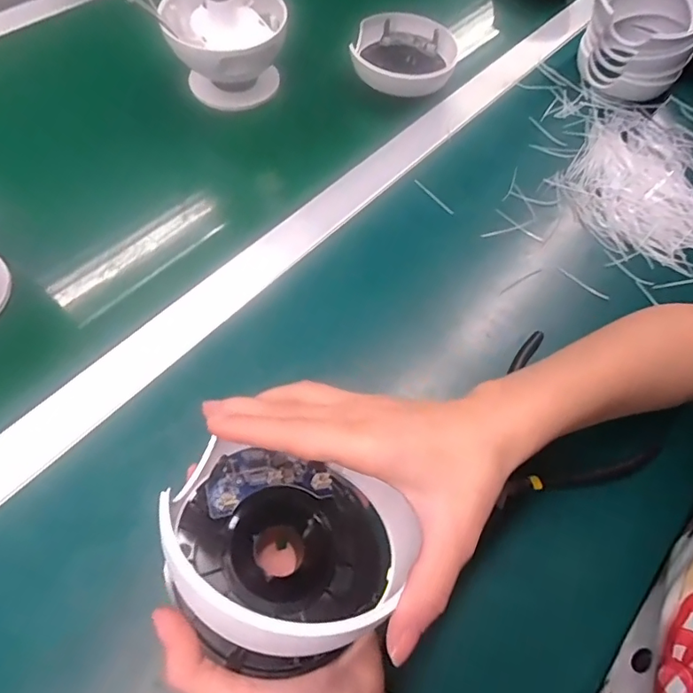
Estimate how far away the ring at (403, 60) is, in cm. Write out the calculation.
Opposite edges: (350, 53), (458, 53)
Actual size ≈ 12.2 cm
Apparent size = 458 - 350 = 108 px
Focal length ≈ 510 px
Depth = focal length * actual size / apparent size = 510 * 12.2 / 108 = 57.6 cm
